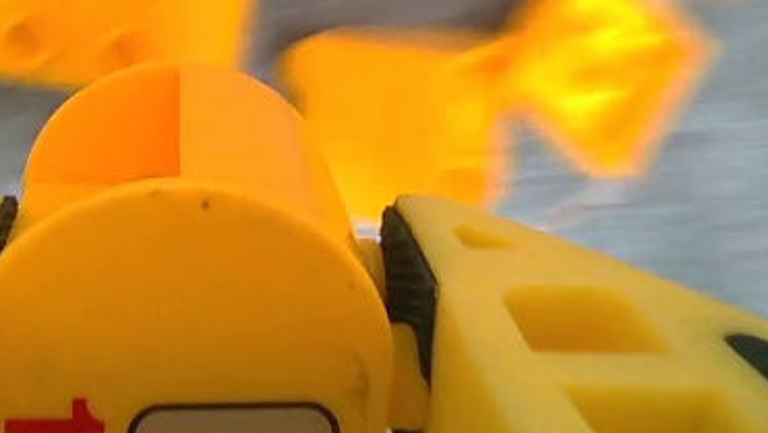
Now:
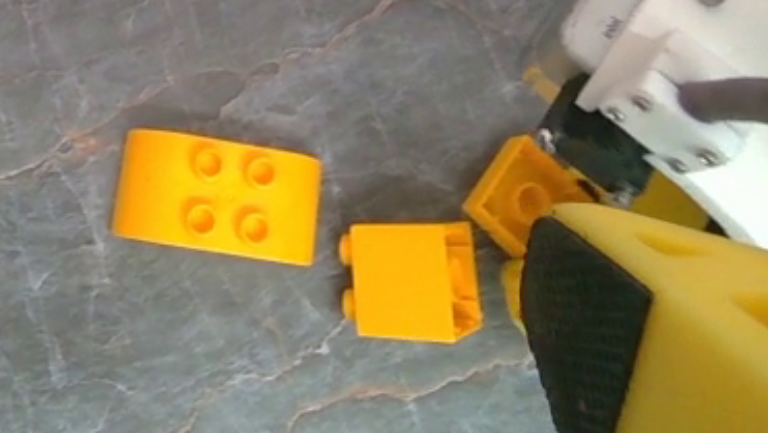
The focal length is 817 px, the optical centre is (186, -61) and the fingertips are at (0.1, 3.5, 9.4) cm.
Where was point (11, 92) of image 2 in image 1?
out of view
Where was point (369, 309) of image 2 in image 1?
[329, 149]
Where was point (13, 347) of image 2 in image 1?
out of view
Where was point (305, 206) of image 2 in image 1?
[223, 6]
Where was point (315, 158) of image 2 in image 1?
out of view
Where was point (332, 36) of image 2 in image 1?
out of view
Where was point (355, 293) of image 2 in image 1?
[310, 125]
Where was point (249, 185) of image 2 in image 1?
out of view
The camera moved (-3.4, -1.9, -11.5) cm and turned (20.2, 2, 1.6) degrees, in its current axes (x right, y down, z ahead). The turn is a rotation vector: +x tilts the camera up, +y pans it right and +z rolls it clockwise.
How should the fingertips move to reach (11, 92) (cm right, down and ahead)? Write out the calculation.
In image 1: out of view, so can't triangulate
Depth by eye ≈ 25.8 cm
Right of the camera = (x - centre x) × depth / focal length = (11 - 186) × 25.8 / 817 = -5.5 cm
Down from the camera = (y - centre y) × depth / focal length = (92 - (-61)) × 25.8 / 817 = 4.8 cm
Offset = (right, down, depth) - fingertips = (-5.5, 4.8, 25.8) - (0.1, 3.5, 9.4) = (-5.6, 1.3, 16.4) cm
Is that point where the fingertips would close? no
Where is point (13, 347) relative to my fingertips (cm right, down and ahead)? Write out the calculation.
In image 1: out of view, so can't triangulate
Depth by eye ≈ 23.5 cm
Right of the camera = (x - centre x) × depth / focal length = (13 - 186) × 23.5 / 817 = -5.0 cm
Down from the camera = (y - centre y) × depth / focal length = (347 - (-61)) × 23.5 / 817 = 11.7 cm
Offset = (right, down, depth) - fingertips = (-5.0, 11.7, 23.5) - (0.1, 3.5, 9.4) = (-5.1, 8.2, 14.1) cm
Is that point where the fingertips would close? no
